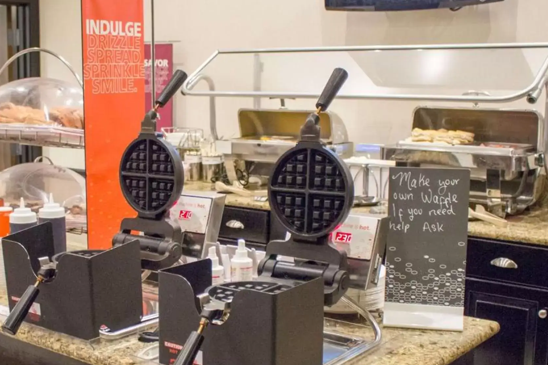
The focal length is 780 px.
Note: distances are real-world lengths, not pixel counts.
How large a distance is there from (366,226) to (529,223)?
172cm

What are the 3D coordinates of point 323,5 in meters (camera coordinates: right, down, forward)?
(0.27, -0.95, 4.25)

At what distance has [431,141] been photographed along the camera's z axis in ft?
11.2

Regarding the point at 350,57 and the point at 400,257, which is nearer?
the point at 400,257

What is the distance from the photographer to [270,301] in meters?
1.35

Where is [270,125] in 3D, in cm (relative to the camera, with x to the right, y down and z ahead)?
(-2, -31, 426)

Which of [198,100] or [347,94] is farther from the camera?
[198,100]

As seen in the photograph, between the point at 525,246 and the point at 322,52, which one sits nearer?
the point at 525,246

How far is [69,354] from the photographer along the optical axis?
1680mm

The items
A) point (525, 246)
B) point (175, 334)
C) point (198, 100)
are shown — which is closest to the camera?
point (175, 334)

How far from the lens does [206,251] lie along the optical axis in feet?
6.67

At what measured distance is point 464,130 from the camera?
12.1 feet

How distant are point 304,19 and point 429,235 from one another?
9.18ft

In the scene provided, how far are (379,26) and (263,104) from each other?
0.82m

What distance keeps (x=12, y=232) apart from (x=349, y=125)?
245cm

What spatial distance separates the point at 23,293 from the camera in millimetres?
1765

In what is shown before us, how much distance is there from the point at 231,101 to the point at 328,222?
3.13 metres

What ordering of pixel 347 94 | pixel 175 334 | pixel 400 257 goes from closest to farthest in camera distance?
1. pixel 175 334
2. pixel 400 257
3. pixel 347 94

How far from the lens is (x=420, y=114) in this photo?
381 centimetres

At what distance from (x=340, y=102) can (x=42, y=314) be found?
2717 millimetres

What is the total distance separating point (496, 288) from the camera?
3.09 meters

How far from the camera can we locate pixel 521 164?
320cm

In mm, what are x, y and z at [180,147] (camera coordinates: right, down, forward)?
(-519, -194, 4318)
